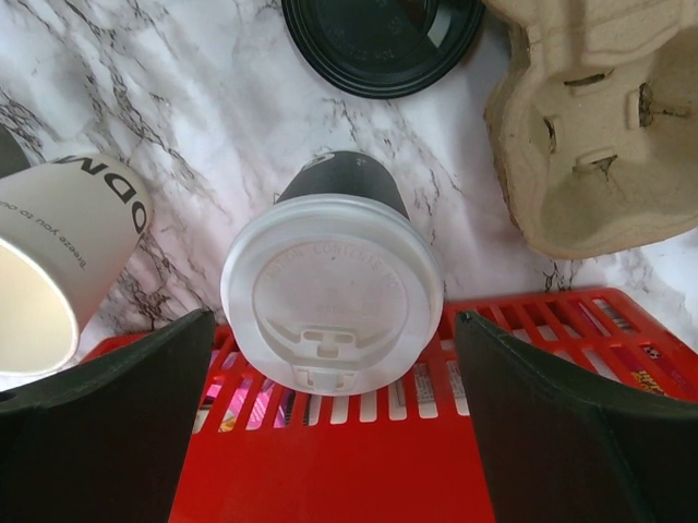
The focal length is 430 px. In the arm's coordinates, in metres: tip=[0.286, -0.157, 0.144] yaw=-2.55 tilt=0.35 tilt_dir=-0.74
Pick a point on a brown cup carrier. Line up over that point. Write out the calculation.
Brown cup carrier: at (592, 111)
Going straight down, the gripper lands at: (337, 299)
Offset right in the image ~ 0.117 m
Offset up in the image ~ 0.050 m
Image right, in the arm's axes = (cos(yaw), sin(yaw)) = (cos(-2.55), sin(-2.55)) = (-0.830, -0.558)
Image up, in the arm's axes = (-sin(yaw), cos(yaw)) = (0.558, -0.830)
Move = offset right * image right + offset up * image up = 0.117 * (-0.830, -0.558) + 0.050 * (0.558, -0.830) = (-0.069, -0.107) m
Goal = tip + move = (0.286, -0.157) + (-0.069, -0.107) = (0.217, -0.264) m
Length of the move = sqrt((-0.069)**2 + (-0.107)**2) = 0.127 m
Already lined up (within 0.02 m)? 0.127 >= 0.02, so no
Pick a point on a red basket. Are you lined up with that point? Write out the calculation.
Red basket: at (388, 454)
Going straight down, the gripper lands at: (337, 299)
Offset right in the image ~ 0.022 m
Offset up in the image ~ -0.079 m
Image right, in the arm's axes = (cos(yaw), sin(yaw)) = (cos(-2.55), sin(-2.55)) = (-0.830, -0.558)
Image up, in the arm's axes = (-sin(yaw), cos(yaw)) = (0.558, -0.830)
Move = offset right * image right + offset up * image up = 0.022 * (-0.830, -0.558) + (-0.079) * (0.558, -0.830) = (-0.062, 0.053) m
Goal = tip + move = (0.286, -0.157) + (-0.062, 0.053) = (0.224, -0.104) m
Length of the move = sqrt((-0.062)**2 + 0.053**2) = 0.082 m
Lined up (within 0.02 m)? 0.082 >= 0.02, so no
